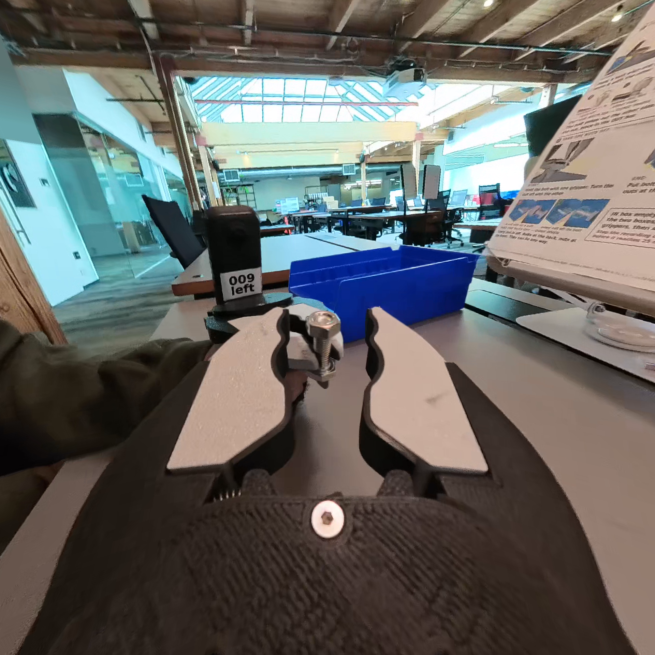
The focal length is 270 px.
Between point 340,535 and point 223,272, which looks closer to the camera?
point 340,535

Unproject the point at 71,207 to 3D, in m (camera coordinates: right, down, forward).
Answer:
(-3.959, -1.852, 4.255)

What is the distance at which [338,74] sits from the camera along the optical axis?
4.326 m

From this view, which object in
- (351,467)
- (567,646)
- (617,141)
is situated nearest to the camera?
(567,646)

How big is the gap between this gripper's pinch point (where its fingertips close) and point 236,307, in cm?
11.9

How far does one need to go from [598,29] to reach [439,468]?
802.4cm

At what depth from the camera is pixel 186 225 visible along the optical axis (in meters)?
1.416

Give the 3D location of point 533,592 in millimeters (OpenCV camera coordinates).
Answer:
(31, 40, 42)

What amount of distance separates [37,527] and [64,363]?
0.452 ft

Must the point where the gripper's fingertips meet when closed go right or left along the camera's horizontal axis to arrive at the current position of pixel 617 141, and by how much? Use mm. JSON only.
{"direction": "right", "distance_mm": 340}

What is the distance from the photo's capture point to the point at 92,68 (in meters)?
3.691

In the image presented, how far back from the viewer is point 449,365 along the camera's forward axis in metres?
0.092

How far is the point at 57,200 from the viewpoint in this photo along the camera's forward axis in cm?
396.6

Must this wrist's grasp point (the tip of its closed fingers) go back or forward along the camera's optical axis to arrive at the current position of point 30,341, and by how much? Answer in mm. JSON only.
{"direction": "forward", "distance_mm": 135}

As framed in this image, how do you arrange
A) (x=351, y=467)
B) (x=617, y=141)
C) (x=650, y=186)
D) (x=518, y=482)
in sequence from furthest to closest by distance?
(x=617, y=141)
(x=650, y=186)
(x=351, y=467)
(x=518, y=482)

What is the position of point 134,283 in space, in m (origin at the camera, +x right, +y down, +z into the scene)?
(-3.066, -0.702, 4.367)

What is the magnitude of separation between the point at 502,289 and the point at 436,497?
2.220 feet

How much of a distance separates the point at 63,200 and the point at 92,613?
19.475 ft

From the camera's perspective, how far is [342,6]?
347.1 cm

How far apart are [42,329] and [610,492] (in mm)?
1037

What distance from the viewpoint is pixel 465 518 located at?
50 mm

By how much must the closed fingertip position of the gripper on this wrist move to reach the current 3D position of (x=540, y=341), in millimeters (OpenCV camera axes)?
(304, 28, 248)

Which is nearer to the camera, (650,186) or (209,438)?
(209,438)

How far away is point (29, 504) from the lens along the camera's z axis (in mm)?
228

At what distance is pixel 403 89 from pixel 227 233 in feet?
19.075

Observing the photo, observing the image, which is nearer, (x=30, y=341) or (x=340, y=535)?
(x=340, y=535)

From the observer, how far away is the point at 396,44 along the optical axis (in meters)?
4.208
